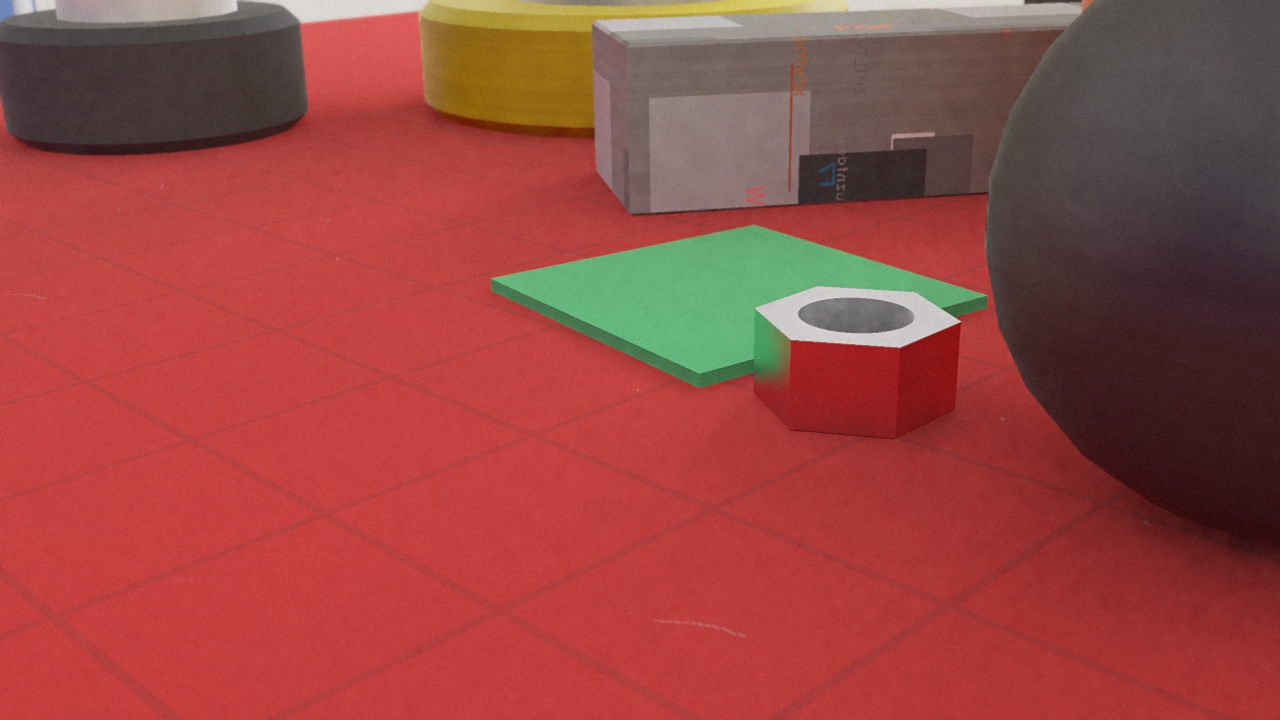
### does the tile at 705,295 sit further than 11 centimeters away from the lens
Answer yes or no.
Yes

### Estimate depth: the nut at 855,366. In centimetres, please.
Approximately 18.8 centimeters

### need distance the nut at 855,366 to the tile at 705,295
In centimetres, please.
Approximately 6.2 centimeters

### Which is closer to where the photo was taken from, the point at 295,543 or the point at 956,295?
The point at 295,543

### From the camera's viewpoint, is the point at 217,174 closer in than the point at 562,333? Answer yes or no.
No

### Find the distance between the point at 242,563 and the camera. In centimetres, please.
Approximately 15.9 centimeters

### How far is it from the point at 374,506 over to the point at 562,333? In centimetres, please.
Approximately 6.9 centimeters

### Depth reading at the point at 374,506? In centimetres, please.
Approximately 17.3 centimeters

